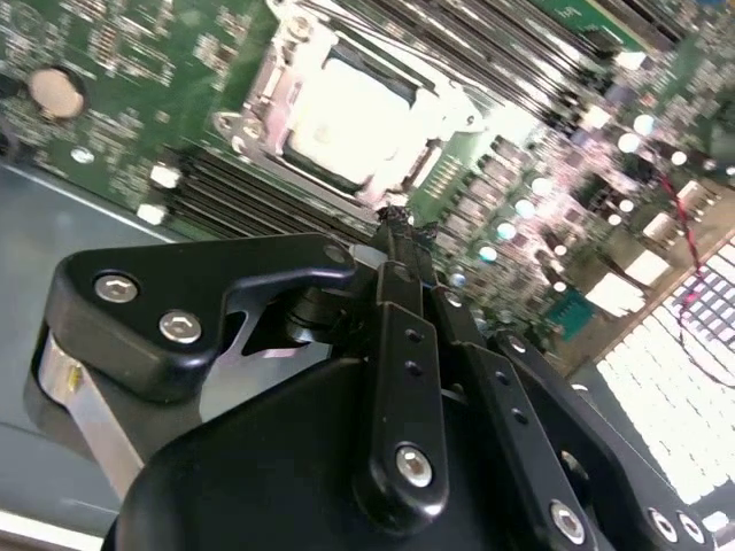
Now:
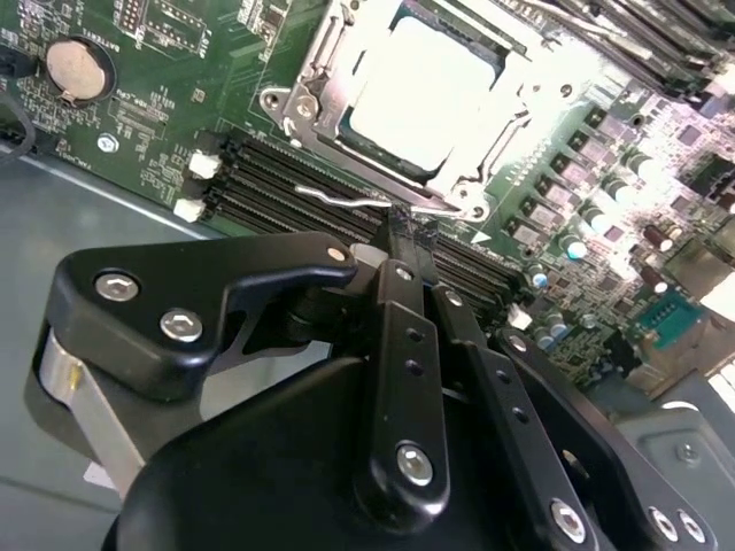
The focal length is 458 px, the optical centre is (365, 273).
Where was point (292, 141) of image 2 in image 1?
[242, 157]
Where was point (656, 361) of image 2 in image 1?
[561, 351]
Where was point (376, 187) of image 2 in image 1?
[314, 197]
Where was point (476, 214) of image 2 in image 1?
hidden
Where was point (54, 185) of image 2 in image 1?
[34, 190]
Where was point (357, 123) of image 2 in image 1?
[297, 143]
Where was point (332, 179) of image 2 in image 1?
[277, 190]
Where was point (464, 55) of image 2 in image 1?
[382, 90]
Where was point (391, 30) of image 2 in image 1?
[322, 69]
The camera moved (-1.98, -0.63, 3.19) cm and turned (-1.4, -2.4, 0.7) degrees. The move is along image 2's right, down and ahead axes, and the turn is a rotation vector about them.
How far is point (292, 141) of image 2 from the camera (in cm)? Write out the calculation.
Same point in image 1: (242, 157)
Lens distortion: small
Corrected for the turn = (242, 157) rotated by (1.4, 2.4, -0.7) degrees = (260, 148)
Disparity in x = 260 − 292 = -32 px
Pixels from centre = 260 − 365 = -105 px
Depth = (focal length × move right − pixels from centre × move ahead) / disparity = (458 × (-1.98) − (-105) × 3.19) / (-32) = (-906.84 − (-334.95)) / (-32) = -571.89 / (-32) = 17.9 cm
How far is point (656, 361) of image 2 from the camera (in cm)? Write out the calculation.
Same point in image 1: (561, 351)
Lens distortion: small
Corrected for the turn = (561, 351) rotated by (1.4, 2.4, -0.7) degrees = (584, 338)
Disparity in x = 584 − 656 = -72 px
Pixels from centre = 584 − 365 = 219 px
Depth = (focal length × move right − pixels from centre × move ahead) / disparity = (458 × (-1.98) − 219 × 3.19) / (-72) = (-906.84 − 698.61) / (-72) = -1605.45 / (-72) = 22.3 cm
